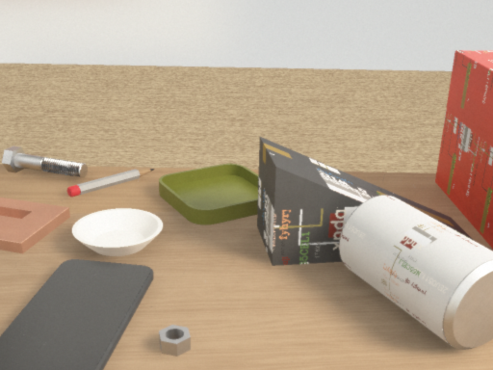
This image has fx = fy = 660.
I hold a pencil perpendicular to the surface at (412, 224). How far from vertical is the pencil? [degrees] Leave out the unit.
15
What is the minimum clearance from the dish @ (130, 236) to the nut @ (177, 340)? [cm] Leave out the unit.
11.1
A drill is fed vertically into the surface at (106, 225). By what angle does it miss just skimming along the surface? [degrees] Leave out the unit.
45
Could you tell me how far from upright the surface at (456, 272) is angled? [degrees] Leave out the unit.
51
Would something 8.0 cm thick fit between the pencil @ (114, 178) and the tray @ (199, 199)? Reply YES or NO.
NO
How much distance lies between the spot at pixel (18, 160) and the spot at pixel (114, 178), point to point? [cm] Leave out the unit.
11.2
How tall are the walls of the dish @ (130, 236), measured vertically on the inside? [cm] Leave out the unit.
1.4
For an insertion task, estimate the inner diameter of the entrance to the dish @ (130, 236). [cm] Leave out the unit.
6.9
